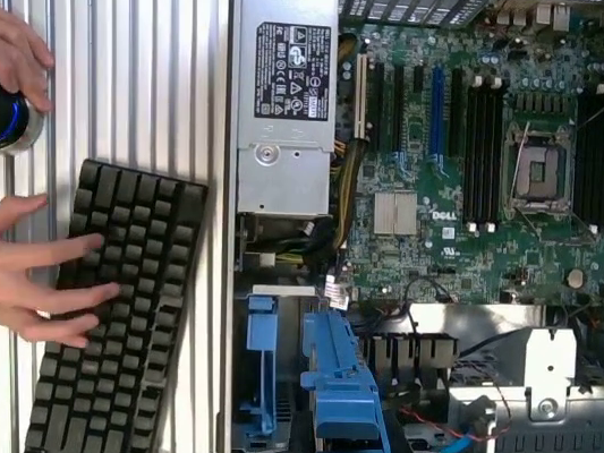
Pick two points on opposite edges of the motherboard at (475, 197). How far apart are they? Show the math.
Physical size ≈ 29.3 cm
Endpoints: (474, 303), (478, 26)
Size in the image = sqrt((478 - 474)^2 + (303 - 26)^2) = 277 px
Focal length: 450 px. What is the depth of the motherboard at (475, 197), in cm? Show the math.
Distance from the camera = focal length * physical size / size in the image = 450 * 29.3 / 277 = 47.6 cm
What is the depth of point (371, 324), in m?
0.476
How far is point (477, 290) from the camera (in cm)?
47.9
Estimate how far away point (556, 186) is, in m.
0.480
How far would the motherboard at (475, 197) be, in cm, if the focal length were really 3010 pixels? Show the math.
Distance from the camera = focal length * physical size / size in the image = 3010 * 29.3 / 277 = 318.4 cm
